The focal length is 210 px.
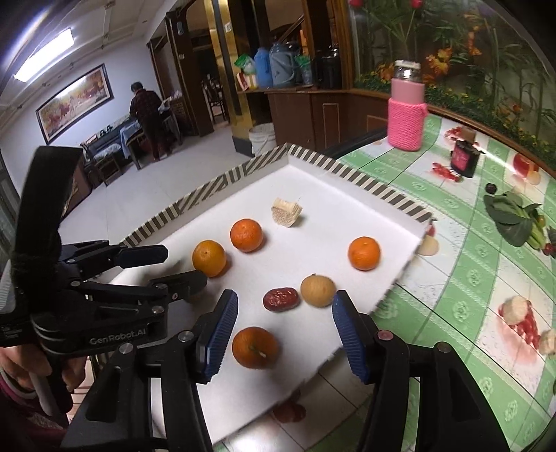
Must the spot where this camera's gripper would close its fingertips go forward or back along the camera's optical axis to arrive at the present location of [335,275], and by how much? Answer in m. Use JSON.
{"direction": "forward", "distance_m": 0.057}

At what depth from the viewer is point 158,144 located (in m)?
2.66

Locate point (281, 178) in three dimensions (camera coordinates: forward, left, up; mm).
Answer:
(294, 3, 86)

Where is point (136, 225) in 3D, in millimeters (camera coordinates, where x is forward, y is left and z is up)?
(1636, 1364, 126)

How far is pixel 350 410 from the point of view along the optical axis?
109 millimetres

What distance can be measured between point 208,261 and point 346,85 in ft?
4.58

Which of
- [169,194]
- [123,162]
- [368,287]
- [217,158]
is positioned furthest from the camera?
[123,162]

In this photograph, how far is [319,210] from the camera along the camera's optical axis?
245 millimetres

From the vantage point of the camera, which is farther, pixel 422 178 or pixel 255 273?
pixel 422 178

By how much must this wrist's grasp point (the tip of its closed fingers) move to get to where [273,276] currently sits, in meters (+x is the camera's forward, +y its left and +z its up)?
(0.064, 0.010, 0.003)

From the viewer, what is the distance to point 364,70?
0.96 meters

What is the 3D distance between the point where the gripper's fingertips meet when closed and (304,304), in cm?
4.8

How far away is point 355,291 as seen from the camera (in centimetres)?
17.3

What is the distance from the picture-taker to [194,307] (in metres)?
0.18

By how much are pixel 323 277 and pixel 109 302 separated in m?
0.15

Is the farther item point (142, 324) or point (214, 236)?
point (214, 236)

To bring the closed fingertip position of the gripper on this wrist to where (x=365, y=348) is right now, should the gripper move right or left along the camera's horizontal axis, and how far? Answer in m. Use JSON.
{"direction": "right", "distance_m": 0.030}

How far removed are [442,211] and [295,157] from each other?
22.2 centimetres

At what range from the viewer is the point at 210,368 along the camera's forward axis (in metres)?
0.07

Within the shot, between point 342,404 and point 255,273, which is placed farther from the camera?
point 255,273

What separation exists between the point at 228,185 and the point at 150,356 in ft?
0.77

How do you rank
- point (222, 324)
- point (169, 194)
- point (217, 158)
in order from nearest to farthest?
point (222, 324)
point (169, 194)
point (217, 158)

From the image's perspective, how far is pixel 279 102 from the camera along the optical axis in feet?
4.36

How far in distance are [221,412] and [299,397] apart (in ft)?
0.19

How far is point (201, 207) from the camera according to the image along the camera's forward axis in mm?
253

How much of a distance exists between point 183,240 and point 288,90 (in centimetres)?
140.9

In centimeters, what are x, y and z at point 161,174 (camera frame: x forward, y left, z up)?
(234.7, 158.2, 84.0)
